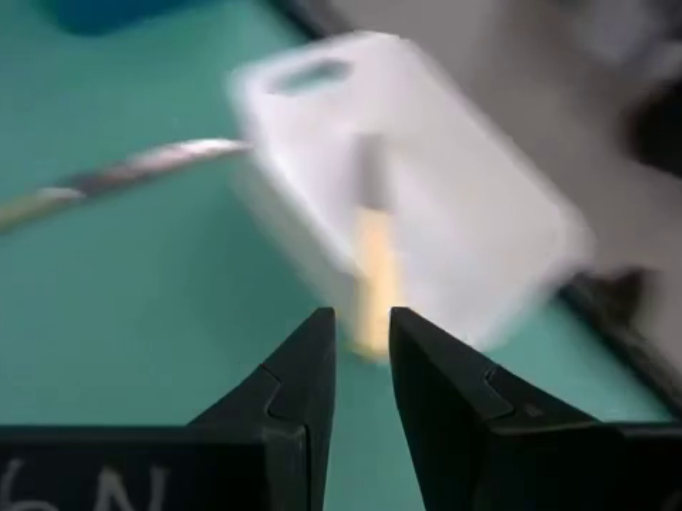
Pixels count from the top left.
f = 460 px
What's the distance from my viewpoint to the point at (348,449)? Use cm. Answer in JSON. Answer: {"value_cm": 25.7}
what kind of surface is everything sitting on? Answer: it's a plain green tabletop or mat.
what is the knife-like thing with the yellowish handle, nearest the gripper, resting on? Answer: the white tray or board
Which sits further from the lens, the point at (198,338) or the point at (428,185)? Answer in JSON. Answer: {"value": "point at (428,185)"}
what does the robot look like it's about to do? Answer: pick up a utensil by its handle
